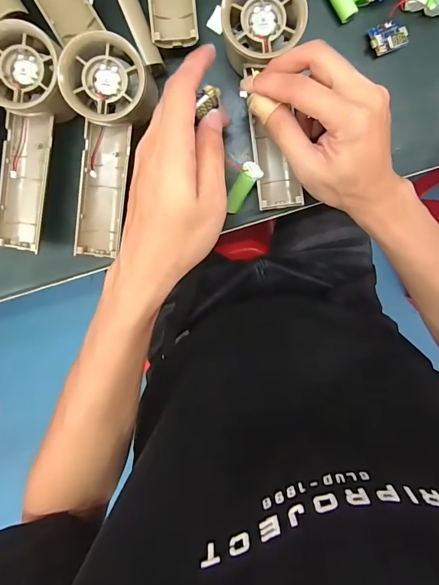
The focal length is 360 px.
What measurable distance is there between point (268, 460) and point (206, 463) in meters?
0.044

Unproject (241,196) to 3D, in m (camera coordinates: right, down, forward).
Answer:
(0.018, -0.077, 0.271)

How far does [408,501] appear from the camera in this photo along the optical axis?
8.97 inches

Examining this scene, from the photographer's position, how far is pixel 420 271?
28.3 cm

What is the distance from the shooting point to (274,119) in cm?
21.6

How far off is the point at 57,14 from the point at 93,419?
29.5 cm

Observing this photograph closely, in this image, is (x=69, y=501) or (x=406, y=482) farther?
(x=69, y=501)

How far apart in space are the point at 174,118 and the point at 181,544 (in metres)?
0.247

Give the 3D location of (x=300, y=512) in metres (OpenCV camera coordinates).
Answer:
(0.049, 0.123, 0.234)

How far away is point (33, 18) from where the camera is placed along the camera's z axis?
0.242 meters

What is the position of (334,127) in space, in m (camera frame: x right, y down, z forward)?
(0.070, -0.101, 0.201)

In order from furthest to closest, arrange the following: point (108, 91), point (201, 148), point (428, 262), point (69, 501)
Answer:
point (69, 501), point (428, 262), point (108, 91), point (201, 148)

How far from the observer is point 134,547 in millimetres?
241

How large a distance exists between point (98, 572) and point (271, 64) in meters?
0.313

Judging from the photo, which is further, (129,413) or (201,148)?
(129,413)

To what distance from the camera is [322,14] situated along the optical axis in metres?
0.255

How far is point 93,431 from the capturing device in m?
0.292

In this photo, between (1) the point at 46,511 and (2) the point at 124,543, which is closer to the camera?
(2) the point at 124,543

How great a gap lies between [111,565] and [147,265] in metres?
0.165

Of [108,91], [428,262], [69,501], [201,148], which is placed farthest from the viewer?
[69,501]

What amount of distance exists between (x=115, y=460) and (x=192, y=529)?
0.316 ft

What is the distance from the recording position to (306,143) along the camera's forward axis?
218 millimetres

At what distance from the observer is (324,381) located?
33.9 centimetres
